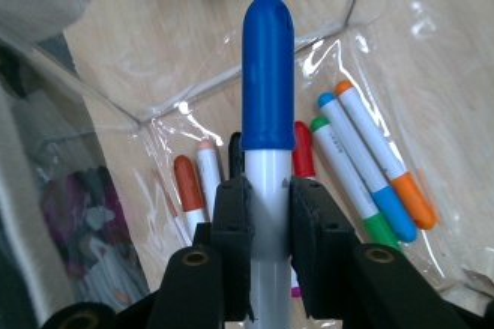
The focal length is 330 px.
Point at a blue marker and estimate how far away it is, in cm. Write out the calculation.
Pixel: (386, 199)
Edges: (321, 96), (412, 241)
Span in pixels = sqrt((412 - 321)^2 + (241 - 96)^2) = 171 px
Physical span ≈ 13.3 cm
Distance = focal length * physical span / span in pixels = 330 * 13.3 / 171 = 25.7 cm
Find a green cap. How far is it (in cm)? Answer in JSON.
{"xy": [377, 226], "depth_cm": 25.1}
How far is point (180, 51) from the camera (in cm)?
28.8
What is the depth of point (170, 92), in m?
0.286
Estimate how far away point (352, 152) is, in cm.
25.8
